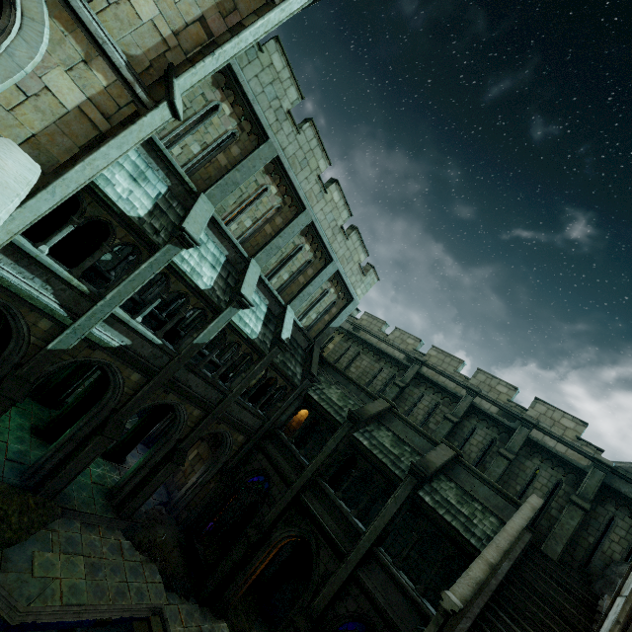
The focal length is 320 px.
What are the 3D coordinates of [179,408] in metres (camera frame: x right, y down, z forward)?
(-5.57, 3.76, 12.88)

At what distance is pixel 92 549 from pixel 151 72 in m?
14.4

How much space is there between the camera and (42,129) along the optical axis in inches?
260

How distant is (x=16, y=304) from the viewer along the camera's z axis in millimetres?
8477

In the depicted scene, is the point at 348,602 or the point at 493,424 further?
the point at 493,424

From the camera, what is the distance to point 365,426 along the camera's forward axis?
48.9 ft

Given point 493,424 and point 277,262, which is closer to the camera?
point 277,262

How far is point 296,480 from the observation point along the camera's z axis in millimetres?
13836

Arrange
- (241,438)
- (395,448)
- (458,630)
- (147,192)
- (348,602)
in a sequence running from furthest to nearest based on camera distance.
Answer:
(241,438), (395,448), (348,602), (147,192), (458,630)

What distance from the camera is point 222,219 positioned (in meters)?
12.3

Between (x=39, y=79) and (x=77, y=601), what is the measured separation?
514 inches

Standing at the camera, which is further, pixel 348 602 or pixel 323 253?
pixel 323 253

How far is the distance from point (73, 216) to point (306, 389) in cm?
1221

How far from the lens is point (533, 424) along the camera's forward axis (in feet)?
49.1

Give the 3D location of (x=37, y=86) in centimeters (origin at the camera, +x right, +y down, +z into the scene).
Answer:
(-560, -461, 634)

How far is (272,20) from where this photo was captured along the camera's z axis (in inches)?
338

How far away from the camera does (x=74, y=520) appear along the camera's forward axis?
10938 mm

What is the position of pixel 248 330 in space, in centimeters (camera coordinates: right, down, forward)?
(-286, 60, 1334)

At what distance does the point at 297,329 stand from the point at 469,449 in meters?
10.7

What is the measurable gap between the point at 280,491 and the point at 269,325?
7.43m

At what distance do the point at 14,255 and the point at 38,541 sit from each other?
27.5 ft

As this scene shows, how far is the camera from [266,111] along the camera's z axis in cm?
1162

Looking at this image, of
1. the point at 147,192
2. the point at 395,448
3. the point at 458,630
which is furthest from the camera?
the point at 395,448
